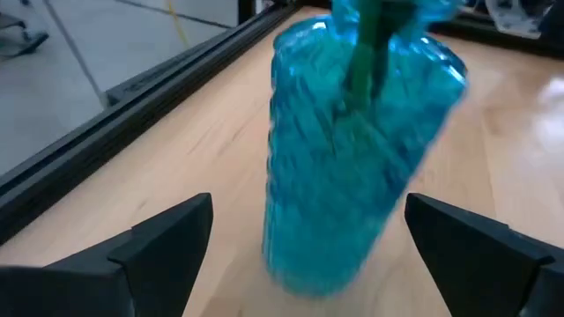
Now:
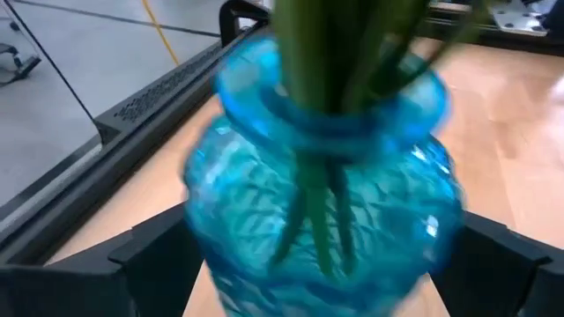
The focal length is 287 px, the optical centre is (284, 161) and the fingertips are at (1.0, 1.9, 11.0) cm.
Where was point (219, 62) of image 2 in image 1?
[237, 35]
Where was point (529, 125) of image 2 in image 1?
[515, 111]
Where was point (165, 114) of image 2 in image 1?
[179, 78]
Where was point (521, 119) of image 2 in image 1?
[509, 107]
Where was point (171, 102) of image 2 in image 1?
[185, 69]
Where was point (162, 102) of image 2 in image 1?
[176, 68]
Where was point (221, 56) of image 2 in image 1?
[238, 31]
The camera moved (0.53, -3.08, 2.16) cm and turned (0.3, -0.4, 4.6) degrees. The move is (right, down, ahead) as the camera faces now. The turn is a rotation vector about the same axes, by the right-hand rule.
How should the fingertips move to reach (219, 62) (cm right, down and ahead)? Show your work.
In image 1: (237, 35)
Lens distortion: small
Without the rotation = (237, 35) rotated by (-0.3, 0.4, -4.6) degrees = (229, 41)
Parallax in y = 41 - 62 = -21 px
Pixels from centre = 41 - 161 = -120 px
Depth = (focal length * move down - pixels from centre * move ahead) / parallax = (287 * (-3.08) - (-120) * 2.16) / (-21) = (-883.96 - (-259.2)) / (-21) = -624.76 / (-21) = 29.8 cm
Right of the camera = (x - centre x) * depth / focal length = (219 - 284) * 29.8 / 287 = -6.7 cm
Down from the camera = (y - centre y) * depth / focal length = (62 - 161) * 29.8 / 287 = -10.3 cm
From the fingertips = (right, down, depth) - fingertips = (-6.7, -10.3, 29.8) - (1.0, 1.9, 11.0) = (-7.7, -12.2, 18.8) cm
Is that point where the fingertips would close? no
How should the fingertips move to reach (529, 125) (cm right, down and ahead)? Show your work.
In image 1: (515, 111)
Lens distortion: small
Without the rotation = (515, 111) rotated by (-0.3, 0.4, -4.6) degrees = (513, 94)
Parallax in y = 94 - 125 = -31 px
Pixels from centre = 94 - 161 = -67 px
Depth = (focal length * move down - pixels from centre * move ahead) / parallax = (287 * (-3.08) - (-67) * 2.16) / (-31) = (-883.96 - (-144.72)) / (-31) = -739.24 / (-31) = 23.8 cm
Right of the camera: about 20.6 cm
Down from the camera: about -3.0 cm
From the fingertips = (right, down, depth) - fingertips = (20.6, -3.0, 23.8) - (1.0, 1.9, 11.0) = (19.6, -4.9, 12.8) cm
Is that point where the fingertips would close? no
